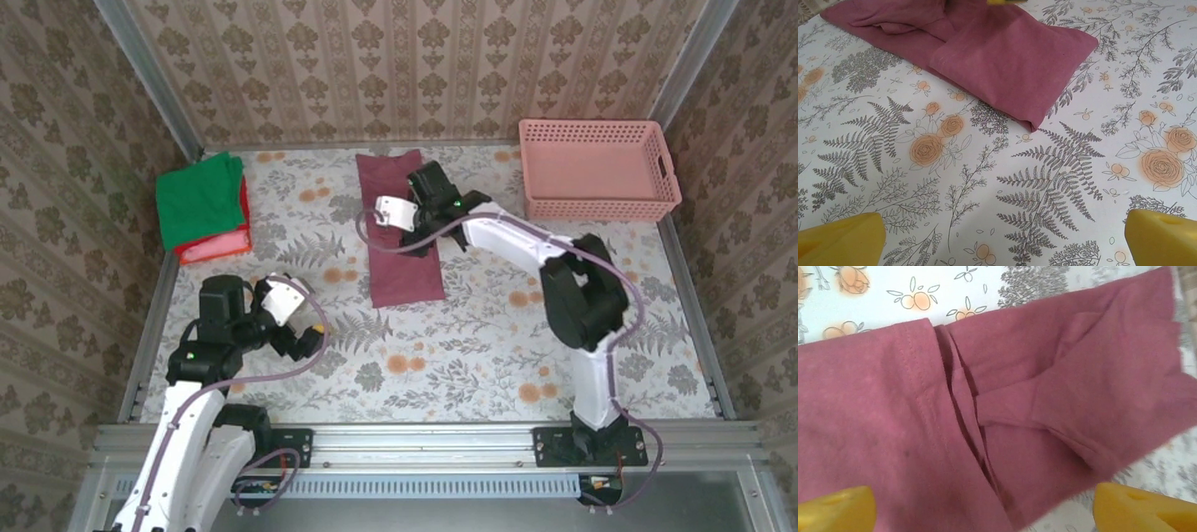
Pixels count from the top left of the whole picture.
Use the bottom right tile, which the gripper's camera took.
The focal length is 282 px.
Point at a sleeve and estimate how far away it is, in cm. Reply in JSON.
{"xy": [1051, 409], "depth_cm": 19.6}
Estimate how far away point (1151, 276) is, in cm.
27.6
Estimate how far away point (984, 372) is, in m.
0.195
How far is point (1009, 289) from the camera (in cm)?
22.3
